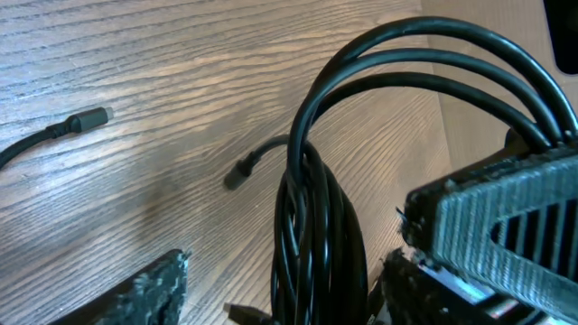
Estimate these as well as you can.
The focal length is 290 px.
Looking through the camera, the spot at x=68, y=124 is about seven inches away.
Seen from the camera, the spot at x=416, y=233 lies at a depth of three inches.
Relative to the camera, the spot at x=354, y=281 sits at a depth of four inches.
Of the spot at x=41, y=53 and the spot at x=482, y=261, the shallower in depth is the spot at x=482, y=261.
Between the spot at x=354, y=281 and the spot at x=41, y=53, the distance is eight inches.
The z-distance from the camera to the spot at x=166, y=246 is nine inches.
